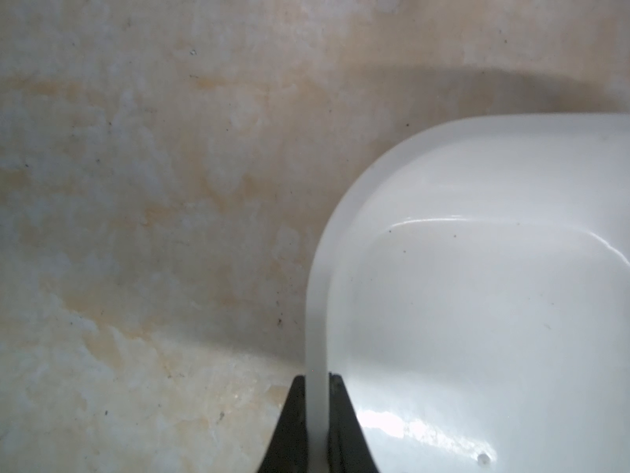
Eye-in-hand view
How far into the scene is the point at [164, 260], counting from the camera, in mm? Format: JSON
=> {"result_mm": 141}
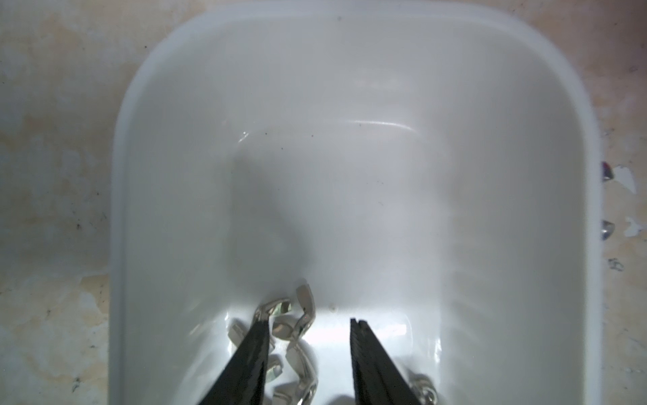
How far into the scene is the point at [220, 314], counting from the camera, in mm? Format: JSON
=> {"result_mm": 136}
